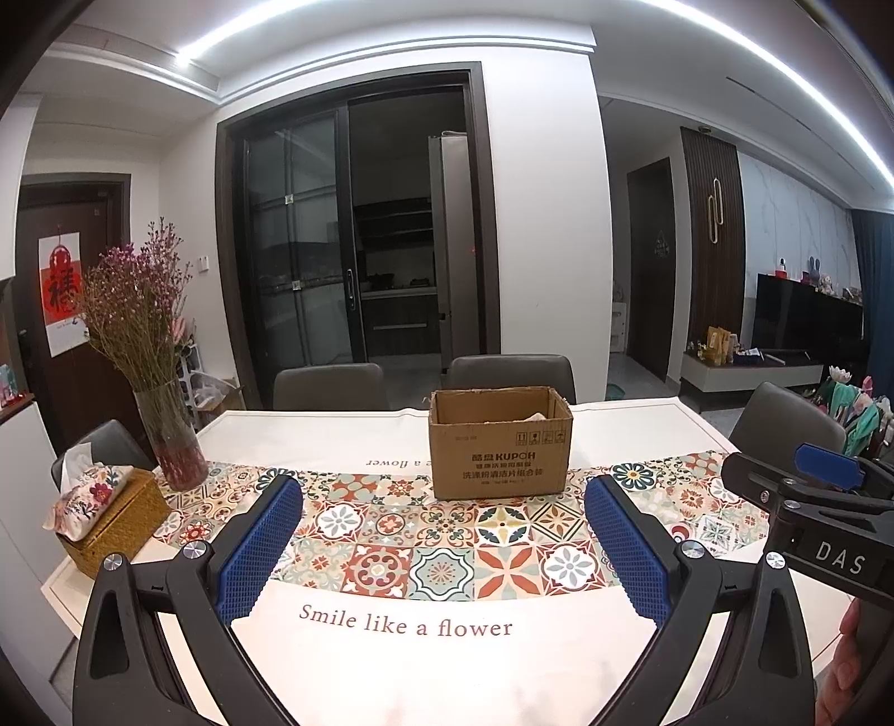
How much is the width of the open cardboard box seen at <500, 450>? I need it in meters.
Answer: 0.229
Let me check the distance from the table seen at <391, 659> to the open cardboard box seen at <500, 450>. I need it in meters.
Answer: 0.353
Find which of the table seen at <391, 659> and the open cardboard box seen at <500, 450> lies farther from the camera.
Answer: open cardboard box
